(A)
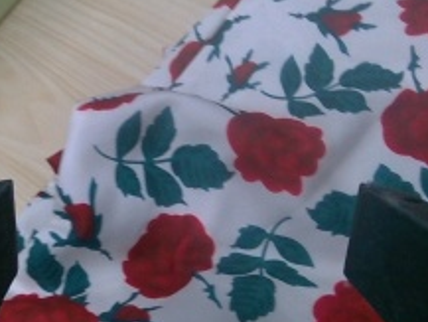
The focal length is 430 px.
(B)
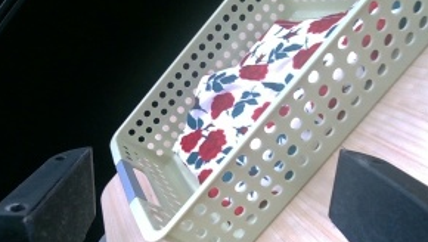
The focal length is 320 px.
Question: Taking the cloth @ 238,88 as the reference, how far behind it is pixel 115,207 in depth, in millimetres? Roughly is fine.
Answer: around 113 mm

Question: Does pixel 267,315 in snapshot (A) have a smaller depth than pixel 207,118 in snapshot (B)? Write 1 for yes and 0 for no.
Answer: 1

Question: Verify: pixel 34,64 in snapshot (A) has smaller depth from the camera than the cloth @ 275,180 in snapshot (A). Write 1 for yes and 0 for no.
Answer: 0

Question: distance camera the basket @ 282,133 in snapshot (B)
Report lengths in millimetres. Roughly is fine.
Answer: around 233 mm

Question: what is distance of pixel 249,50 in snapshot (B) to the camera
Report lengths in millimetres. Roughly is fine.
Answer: around 404 mm

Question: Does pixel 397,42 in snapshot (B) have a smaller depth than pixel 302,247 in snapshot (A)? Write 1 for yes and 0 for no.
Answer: 0

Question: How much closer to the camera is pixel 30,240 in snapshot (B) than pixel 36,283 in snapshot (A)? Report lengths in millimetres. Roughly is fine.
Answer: 80 mm

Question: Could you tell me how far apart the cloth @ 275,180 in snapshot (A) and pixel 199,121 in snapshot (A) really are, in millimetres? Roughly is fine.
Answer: around 31 mm

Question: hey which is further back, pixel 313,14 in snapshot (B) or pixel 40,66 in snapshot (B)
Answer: pixel 40,66 in snapshot (B)

